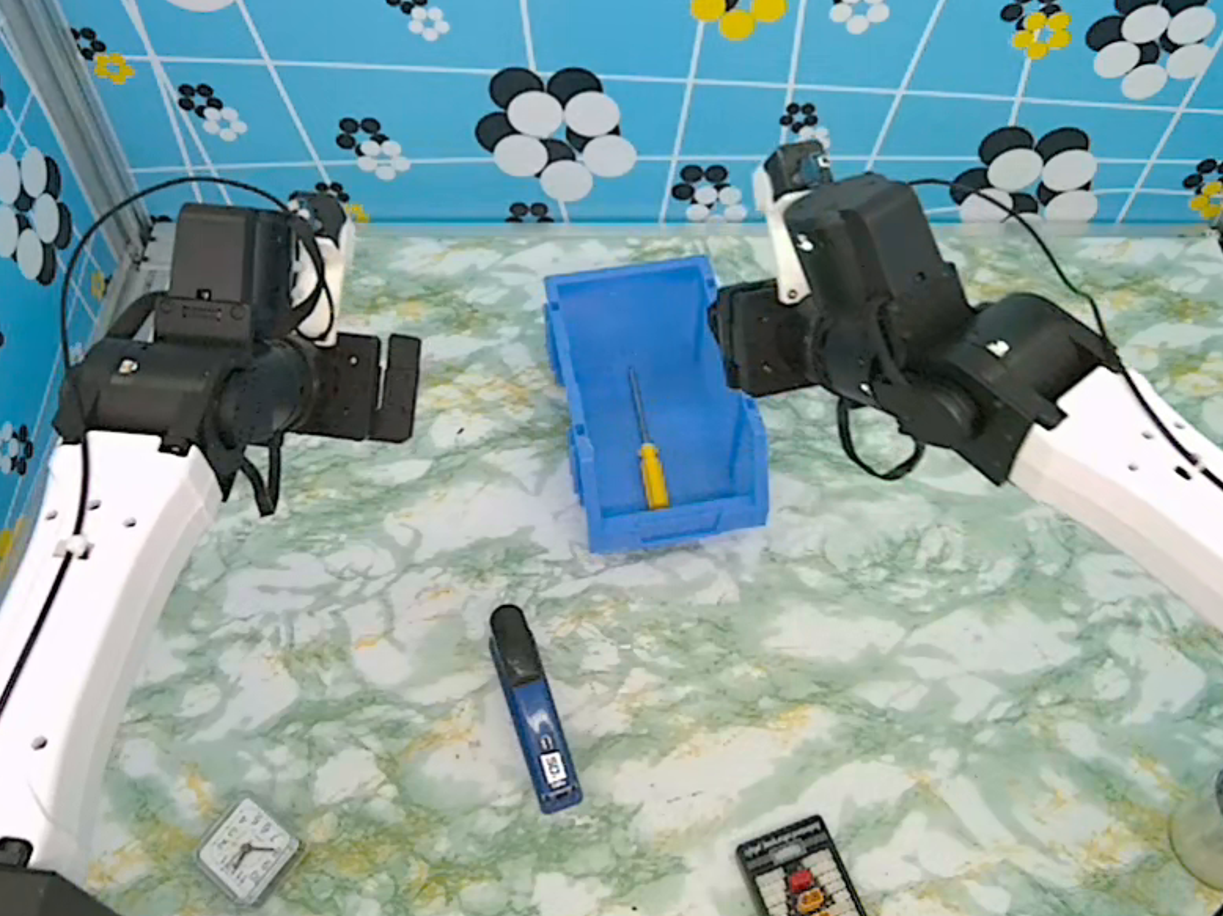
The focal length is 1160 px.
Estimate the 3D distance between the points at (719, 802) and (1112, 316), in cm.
63.2
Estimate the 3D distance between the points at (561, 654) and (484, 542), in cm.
12.5
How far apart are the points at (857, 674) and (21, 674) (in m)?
0.655
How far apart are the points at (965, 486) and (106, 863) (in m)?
0.750
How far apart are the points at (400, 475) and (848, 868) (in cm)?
48.8
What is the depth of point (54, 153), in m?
1.126
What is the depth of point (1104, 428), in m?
0.511
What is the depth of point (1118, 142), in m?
1.179
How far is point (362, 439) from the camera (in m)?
0.704
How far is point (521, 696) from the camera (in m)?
0.865
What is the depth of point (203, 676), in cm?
92.4
